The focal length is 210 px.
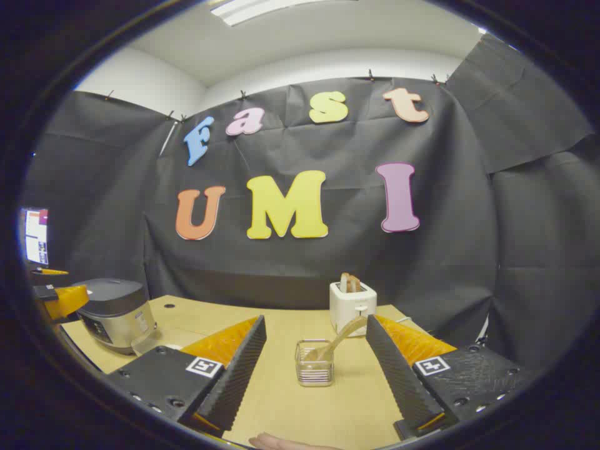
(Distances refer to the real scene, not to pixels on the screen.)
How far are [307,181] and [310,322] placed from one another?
63.0cm

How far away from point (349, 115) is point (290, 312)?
1044 mm

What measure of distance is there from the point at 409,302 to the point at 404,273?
0.14m

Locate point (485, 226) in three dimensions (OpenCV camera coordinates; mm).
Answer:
(752, -18, 587)

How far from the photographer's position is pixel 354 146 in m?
0.82

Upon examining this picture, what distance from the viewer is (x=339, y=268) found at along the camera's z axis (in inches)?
30.45

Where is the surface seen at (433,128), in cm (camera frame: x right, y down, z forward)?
(58.3, -51.6, 68.9)

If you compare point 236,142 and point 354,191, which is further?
point 236,142

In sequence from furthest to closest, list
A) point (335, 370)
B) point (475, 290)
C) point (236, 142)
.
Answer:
point (236, 142) → point (475, 290) → point (335, 370)

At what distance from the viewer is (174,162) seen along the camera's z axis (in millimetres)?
1092

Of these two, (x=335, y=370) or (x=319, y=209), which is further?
(x=319, y=209)

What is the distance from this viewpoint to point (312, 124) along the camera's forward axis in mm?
890

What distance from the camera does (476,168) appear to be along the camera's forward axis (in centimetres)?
61.1

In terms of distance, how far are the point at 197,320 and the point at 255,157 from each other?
0.85 m

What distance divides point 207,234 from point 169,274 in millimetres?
399

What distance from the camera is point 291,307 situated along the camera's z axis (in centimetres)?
79.7

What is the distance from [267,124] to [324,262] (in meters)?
0.83

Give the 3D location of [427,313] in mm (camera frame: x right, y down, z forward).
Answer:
(511, 393, 638)

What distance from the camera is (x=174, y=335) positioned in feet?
1.62

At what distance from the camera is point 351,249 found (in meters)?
0.77

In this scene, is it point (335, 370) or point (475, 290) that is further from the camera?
point (475, 290)

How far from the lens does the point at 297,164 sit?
0.88 metres

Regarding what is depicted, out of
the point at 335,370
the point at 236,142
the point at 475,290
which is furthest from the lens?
the point at 236,142
